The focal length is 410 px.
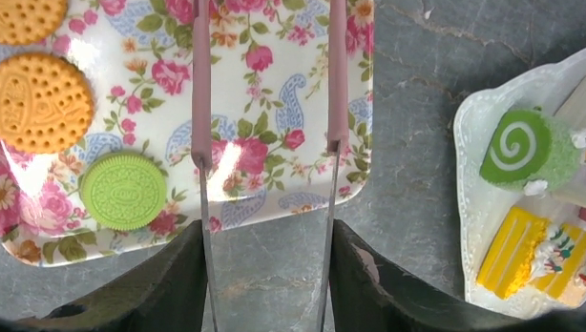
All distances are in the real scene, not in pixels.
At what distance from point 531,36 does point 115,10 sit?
278mm

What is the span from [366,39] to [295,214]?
118 millimetres

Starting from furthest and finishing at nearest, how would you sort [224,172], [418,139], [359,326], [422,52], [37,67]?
[418,139], [422,52], [224,172], [37,67], [359,326]

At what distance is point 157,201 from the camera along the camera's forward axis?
228 millimetres

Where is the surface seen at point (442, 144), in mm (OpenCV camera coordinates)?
(108, -15, 305)

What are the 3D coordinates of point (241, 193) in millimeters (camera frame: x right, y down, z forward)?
(-32, 17, 255)

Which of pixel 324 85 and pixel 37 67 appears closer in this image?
pixel 37 67

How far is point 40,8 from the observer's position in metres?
0.177

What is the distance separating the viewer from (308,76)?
0.809 feet

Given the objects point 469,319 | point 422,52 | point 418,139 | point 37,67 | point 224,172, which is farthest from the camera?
point 418,139

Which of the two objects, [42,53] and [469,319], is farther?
[42,53]

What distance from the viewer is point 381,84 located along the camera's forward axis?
0.890ft

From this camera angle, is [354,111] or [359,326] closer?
[359,326]

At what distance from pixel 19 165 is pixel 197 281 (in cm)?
14.7

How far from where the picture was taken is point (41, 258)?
0.687 ft

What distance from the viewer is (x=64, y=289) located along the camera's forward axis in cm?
23.4

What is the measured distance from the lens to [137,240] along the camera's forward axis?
0.746 feet

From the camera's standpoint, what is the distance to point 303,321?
12.19 inches

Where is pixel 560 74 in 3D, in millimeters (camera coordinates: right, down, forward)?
(192, -65, 306)

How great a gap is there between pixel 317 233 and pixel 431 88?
4.97 inches

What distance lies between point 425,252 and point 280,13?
21.6 centimetres

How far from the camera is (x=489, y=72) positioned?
30.0cm

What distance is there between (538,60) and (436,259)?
169mm
